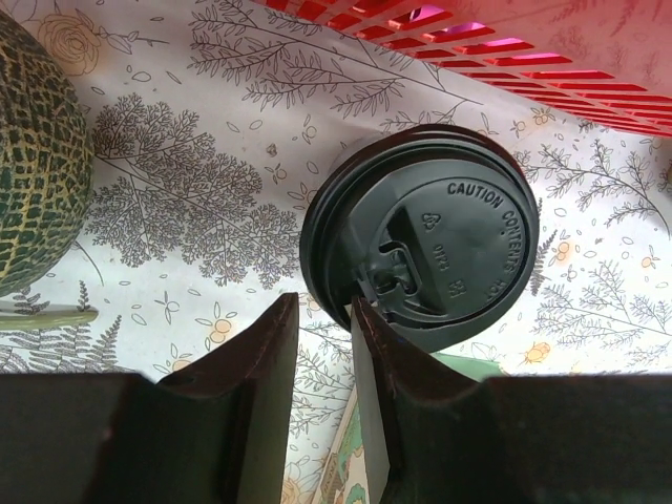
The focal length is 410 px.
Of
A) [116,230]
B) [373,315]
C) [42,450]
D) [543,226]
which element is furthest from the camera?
[543,226]

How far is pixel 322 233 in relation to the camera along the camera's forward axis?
152mm

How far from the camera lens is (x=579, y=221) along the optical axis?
0.930ft

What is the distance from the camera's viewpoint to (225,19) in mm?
203

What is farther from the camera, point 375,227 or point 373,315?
point 375,227

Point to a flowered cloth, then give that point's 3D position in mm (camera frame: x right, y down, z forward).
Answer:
[168, 210], at (-87, -25, 225)

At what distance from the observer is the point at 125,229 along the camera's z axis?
0.223 metres

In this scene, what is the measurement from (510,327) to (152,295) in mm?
244

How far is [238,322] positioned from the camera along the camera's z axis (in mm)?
253

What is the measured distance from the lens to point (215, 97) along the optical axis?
213 millimetres

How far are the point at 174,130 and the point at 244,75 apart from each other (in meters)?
0.046

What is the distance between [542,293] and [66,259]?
30.7 cm

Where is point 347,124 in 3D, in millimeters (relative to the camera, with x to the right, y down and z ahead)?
(11, -74, 231)

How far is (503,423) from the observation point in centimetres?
3.1

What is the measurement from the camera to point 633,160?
0.911 feet

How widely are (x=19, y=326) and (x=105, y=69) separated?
0.473 feet

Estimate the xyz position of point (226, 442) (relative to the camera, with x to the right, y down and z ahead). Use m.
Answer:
(-0.013, 0.024, 0.053)

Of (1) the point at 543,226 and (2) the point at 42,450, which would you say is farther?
(1) the point at 543,226
